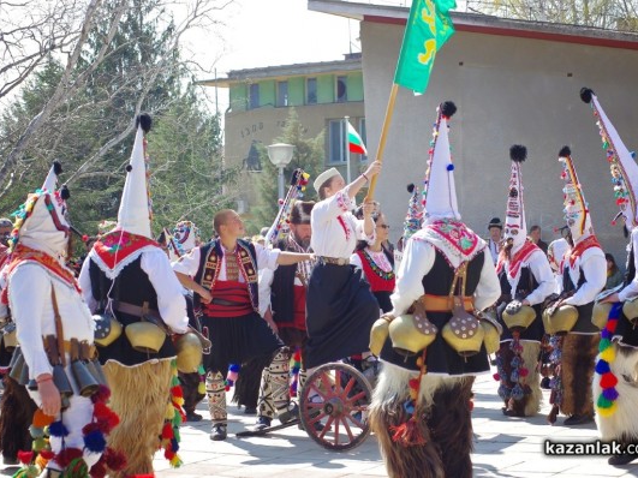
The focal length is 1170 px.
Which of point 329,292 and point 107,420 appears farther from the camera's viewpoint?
point 329,292

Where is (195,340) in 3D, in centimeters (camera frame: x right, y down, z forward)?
(-81, 67, 772)

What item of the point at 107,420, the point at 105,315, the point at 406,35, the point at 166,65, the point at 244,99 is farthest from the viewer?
the point at 244,99

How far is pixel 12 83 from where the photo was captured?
17730 millimetres

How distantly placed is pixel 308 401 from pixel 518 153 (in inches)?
108

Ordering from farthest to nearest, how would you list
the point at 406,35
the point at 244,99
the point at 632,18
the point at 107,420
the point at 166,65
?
the point at 244,99 → the point at 632,18 → the point at 166,65 → the point at 406,35 → the point at 107,420

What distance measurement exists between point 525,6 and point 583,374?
2170 cm

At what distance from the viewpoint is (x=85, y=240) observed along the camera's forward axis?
8893 mm

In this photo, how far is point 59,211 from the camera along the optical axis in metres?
6.75

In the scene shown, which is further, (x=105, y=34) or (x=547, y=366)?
(x=105, y=34)

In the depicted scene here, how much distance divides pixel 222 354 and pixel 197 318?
0.97 metres

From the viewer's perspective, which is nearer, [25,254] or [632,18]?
[25,254]

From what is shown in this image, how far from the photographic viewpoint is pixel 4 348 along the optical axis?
930 centimetres

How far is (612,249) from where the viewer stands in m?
20.0

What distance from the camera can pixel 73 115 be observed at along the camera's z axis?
61.4ft

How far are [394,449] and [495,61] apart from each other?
14578 millimetres

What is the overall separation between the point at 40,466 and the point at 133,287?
5.29ft

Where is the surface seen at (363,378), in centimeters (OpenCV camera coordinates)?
(36, 112, 940)

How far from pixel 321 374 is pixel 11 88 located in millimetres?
9991

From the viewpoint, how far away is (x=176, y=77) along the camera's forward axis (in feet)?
73.3

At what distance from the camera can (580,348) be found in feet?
33.8

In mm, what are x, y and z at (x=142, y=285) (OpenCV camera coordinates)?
(-1157, 303, 7686)

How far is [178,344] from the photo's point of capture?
772cm
